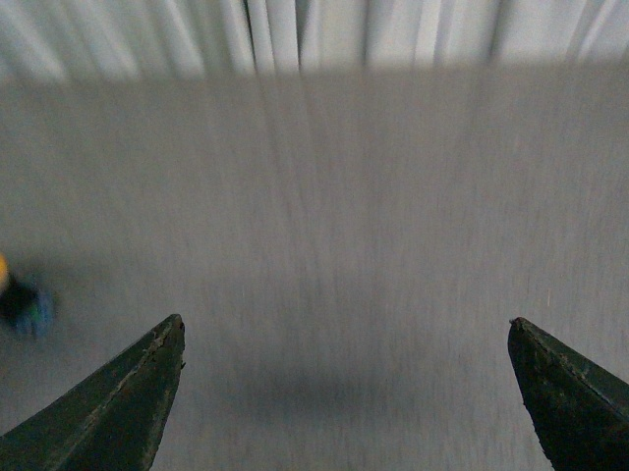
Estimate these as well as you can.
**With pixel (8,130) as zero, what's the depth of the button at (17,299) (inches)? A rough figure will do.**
Roughly -8 inches

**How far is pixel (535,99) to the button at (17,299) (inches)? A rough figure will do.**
Roughly 24 inches

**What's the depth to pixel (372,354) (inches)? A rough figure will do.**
Roughly 11 inches

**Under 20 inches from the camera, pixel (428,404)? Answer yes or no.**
Yes

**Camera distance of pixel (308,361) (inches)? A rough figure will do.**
Roughly 11 inches

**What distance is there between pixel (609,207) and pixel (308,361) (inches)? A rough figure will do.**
Roughly 12 inches

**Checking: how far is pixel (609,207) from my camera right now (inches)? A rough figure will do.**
Roughly 14 inches

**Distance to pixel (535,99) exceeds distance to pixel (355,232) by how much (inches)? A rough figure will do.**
Roughly 5 inches

